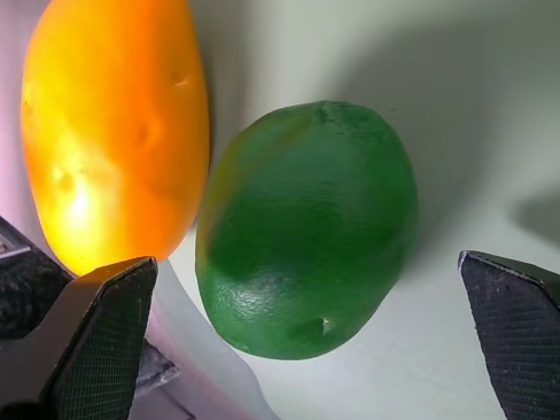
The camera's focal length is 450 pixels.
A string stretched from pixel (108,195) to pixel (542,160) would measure 0.119 m.
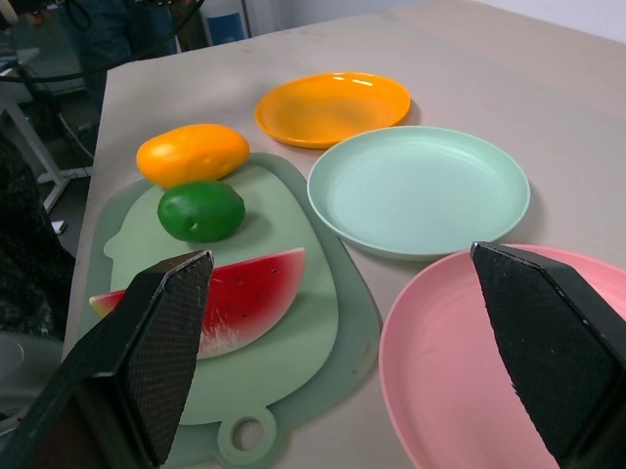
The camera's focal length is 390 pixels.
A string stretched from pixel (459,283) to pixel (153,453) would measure 0.222 m.
